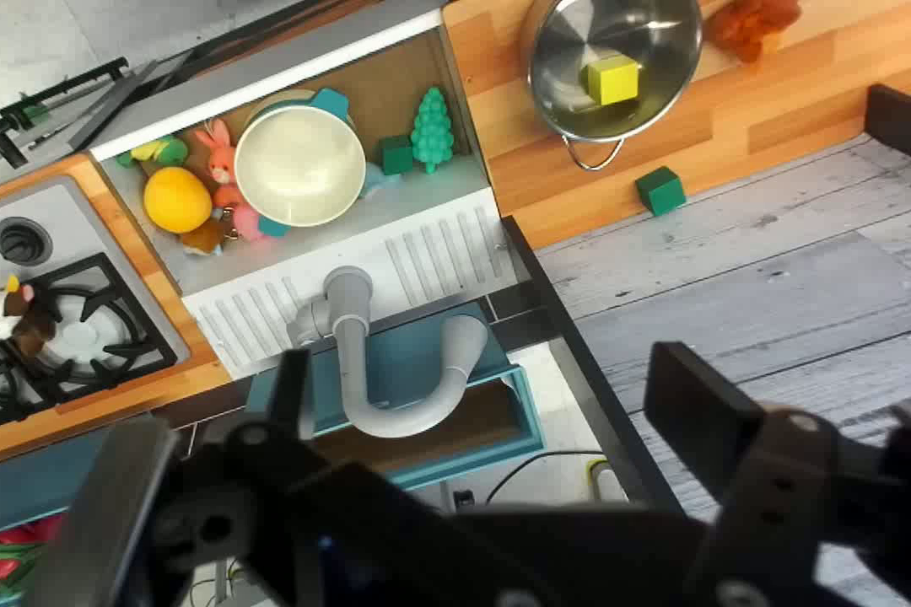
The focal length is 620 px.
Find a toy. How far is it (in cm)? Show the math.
Pixel: (432, 136)
Opposite edges: (424, 95), (436, 166)
Apparent span = sqrt((436 - 424)**2 + (166 - 95)**2) = 72 px
True span ~ 7.1 cm
Depth = focal length * true span / apparent span = 620 * 7.1 / 72 = 61.1 cm
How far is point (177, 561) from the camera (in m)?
0.096
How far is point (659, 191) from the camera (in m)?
0.616
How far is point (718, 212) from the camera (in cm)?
62.9
